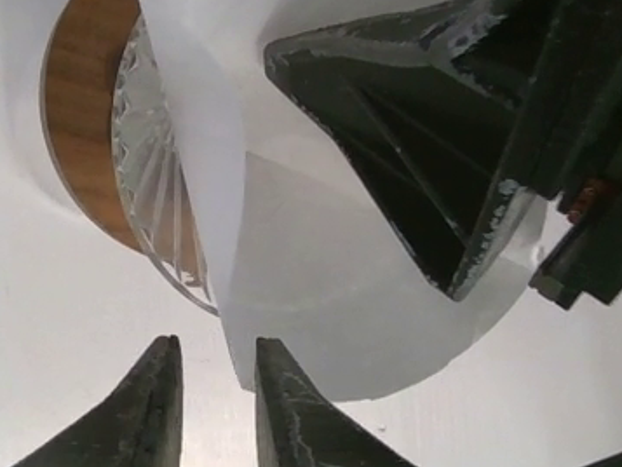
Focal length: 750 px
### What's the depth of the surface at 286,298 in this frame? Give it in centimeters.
Approx. 17.6cm

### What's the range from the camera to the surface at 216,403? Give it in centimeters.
Approx. 38.7cm

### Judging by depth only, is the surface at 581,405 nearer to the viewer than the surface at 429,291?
No

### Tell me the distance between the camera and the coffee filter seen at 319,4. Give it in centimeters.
Approx. 18.9cm

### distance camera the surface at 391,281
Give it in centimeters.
Approx. 18.4cm

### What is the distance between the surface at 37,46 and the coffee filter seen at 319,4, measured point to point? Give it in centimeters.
Approx. 19.5cm

